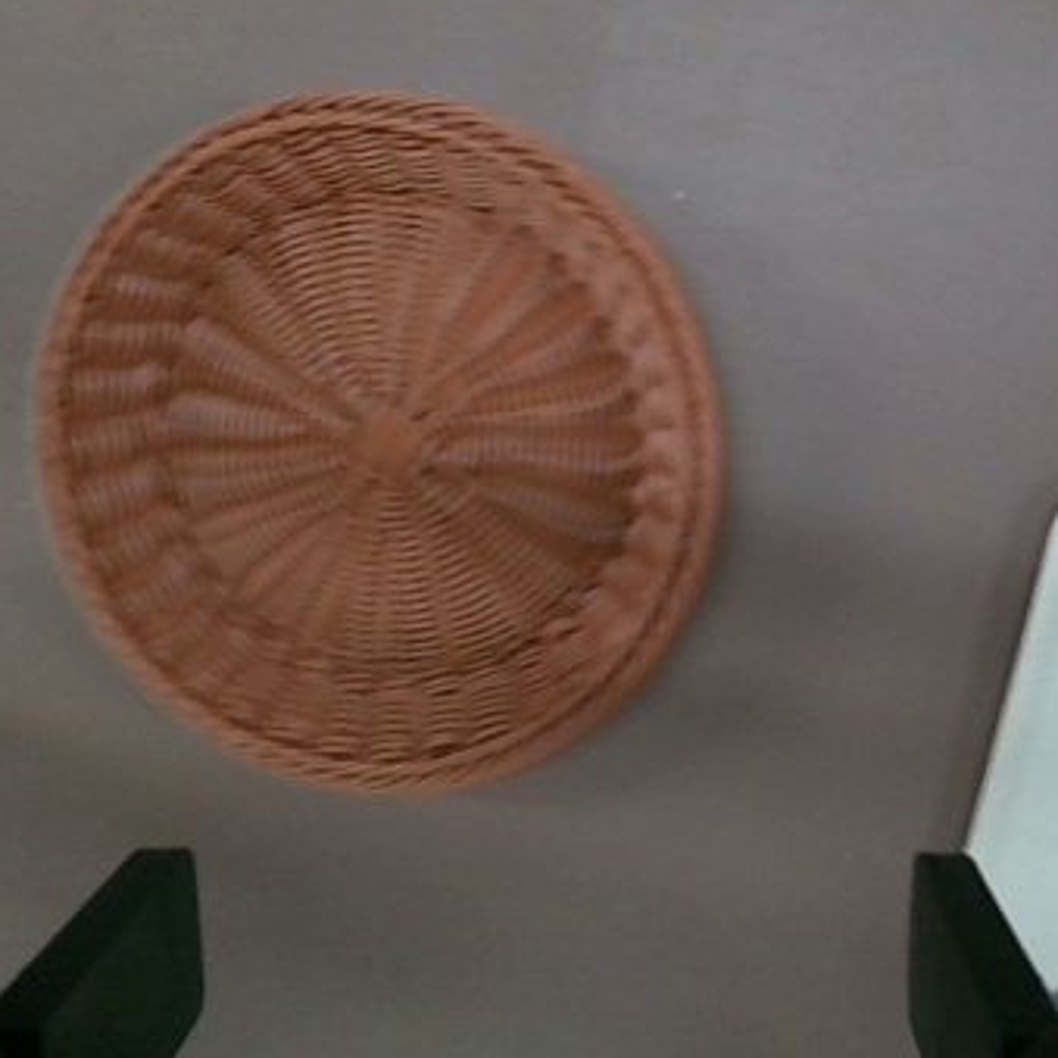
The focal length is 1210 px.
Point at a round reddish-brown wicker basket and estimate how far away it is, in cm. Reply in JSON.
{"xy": [379, 438], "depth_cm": 53.9}
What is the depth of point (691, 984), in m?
0.582
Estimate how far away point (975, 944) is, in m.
0.122
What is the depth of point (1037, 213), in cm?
51.4
